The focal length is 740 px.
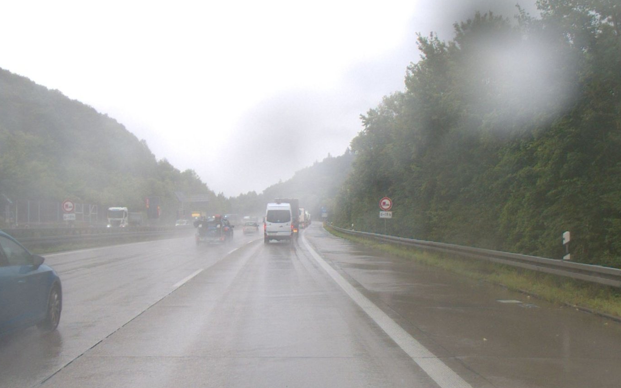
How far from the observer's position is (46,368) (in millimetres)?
7339

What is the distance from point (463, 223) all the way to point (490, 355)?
2877 cm

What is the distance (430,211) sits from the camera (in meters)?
47.2

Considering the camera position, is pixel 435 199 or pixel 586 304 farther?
pixel 435 199

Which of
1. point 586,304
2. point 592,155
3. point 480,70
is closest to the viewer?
point 586,304

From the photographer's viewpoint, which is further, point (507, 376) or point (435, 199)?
point (435, 199)

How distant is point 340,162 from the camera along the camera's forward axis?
147ft

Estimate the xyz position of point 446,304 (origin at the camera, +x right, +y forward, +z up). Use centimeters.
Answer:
(803, 4385, -623)

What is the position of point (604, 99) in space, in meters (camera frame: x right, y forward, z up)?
(8.51, 21.81, 2.60)

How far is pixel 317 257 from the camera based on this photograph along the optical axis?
45.0m

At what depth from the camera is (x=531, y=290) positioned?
51.2 ft

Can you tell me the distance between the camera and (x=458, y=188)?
128 ft

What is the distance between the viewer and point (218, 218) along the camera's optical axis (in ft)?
142

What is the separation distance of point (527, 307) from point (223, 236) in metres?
29.2

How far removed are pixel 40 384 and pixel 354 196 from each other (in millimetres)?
38220

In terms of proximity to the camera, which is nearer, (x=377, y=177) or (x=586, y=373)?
(x=586, y=373)

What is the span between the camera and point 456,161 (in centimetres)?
4200

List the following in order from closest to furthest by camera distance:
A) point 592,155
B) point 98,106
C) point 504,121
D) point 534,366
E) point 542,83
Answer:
point 534,366
point 592,155
point 542,83
point 504,121
point 98,106

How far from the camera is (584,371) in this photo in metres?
7.62

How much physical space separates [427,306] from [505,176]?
626 inches

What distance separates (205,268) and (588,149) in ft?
42.2

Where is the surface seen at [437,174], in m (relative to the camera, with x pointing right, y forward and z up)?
(7.78, 45.79, 1.15)

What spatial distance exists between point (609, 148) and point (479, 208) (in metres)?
13.7
